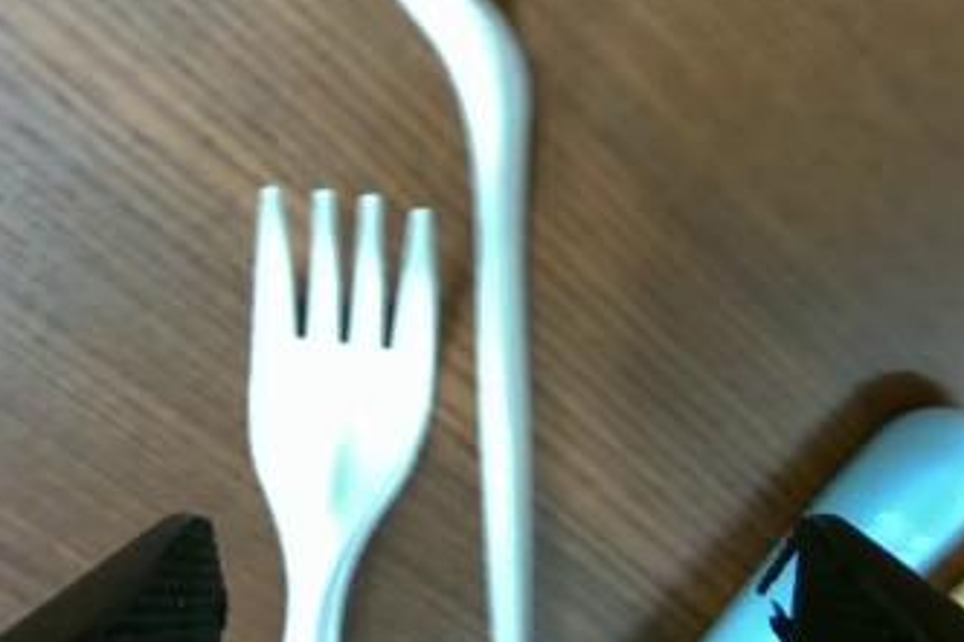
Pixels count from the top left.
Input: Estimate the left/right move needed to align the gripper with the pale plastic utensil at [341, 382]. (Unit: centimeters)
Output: left 2.5 centimeters
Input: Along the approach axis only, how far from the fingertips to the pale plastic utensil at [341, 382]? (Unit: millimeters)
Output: 46 millimeters
